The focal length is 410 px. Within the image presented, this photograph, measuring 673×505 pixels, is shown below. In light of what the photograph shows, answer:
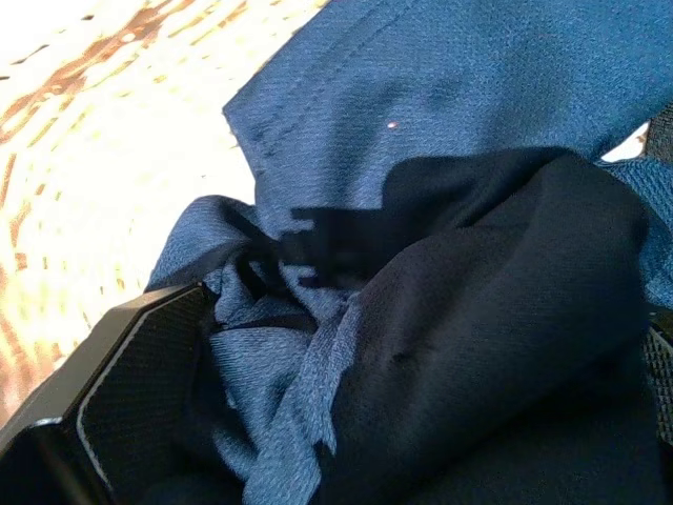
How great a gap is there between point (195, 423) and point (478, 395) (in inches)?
2.55

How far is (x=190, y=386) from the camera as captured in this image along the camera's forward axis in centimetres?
10.2

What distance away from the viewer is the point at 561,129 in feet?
0.325

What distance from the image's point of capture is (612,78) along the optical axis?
98 millimetres

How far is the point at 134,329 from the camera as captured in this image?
83mm

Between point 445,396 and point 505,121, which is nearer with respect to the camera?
point 445,396

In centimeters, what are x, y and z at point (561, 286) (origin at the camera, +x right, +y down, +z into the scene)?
(4.0, 0.5, 7.3)

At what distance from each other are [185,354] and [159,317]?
1.5 centimetres

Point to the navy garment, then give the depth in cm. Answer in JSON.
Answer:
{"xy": [441, 95], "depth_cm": 10.2}

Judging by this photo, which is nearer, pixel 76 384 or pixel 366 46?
pixel 76 384

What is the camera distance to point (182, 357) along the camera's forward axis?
0.329ft

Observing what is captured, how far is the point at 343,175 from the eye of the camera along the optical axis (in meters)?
0.109

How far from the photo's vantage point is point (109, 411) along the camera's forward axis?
0.071 meters

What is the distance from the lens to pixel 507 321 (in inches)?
2.83

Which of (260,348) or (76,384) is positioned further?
(260,348)

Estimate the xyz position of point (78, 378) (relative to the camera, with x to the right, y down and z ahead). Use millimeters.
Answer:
(-43, 20, 69)
